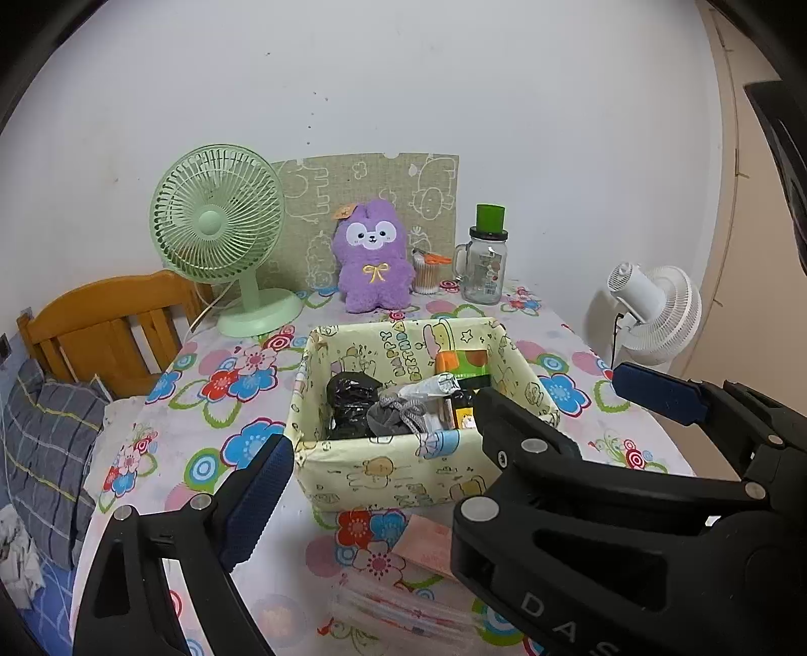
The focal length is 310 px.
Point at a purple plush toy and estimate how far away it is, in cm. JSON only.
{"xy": [372, 263], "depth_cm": 52.1}
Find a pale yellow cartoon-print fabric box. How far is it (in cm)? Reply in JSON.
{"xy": [399, 470], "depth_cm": 19.7}
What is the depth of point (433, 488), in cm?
22.2
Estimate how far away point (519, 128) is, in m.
0.516
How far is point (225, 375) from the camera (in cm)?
39.9
